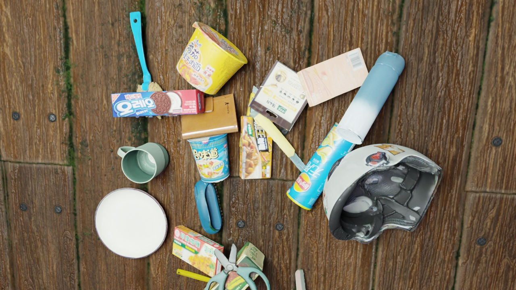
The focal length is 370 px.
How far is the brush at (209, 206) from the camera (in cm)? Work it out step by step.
Edge pixels: (201, 179), (213, 233)
Physical size across the line of sight ≈ 13.9 cm
Size in pixels = √((213 - 201)² + (233 - 179)²) = 55 px
Distance = focal length × physical size / size in pixels = 370 × 13.9 / 55 = 93.5 cm
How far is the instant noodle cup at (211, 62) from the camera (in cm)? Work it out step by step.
Edge pixels: (193, 23), (243, 65)
Physical size across the line of sight ≈ 14.7 cm
Size in pixels = √((243 - 193)² + (65 - 23)²) = 65 px
Distance = focal length × physical size / size in pixels = 370 × 14.7 / 65 = 83.7 cm
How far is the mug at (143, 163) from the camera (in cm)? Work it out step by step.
Edge pixels: (117, 154), (168, 154)
Physical size across the line of sight ≈ 12.4 cm
Size in pixels = 168 - 117 = 51 px
Distance = focal length × physical size / size in pixels = 370 × 12.4 / 51 = 90.0 cm
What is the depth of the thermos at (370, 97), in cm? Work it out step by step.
Edge pixels: (396, 53), (346, 140)
Physical size across the line of sight ≈ 22.1 cm
Size in pixels = √((396 - 346)² + (140 - 53)²) = 100 px
Distance = focal length × physical size / size in pixels = 370 × 22.1 / 100 = 81.8 cm
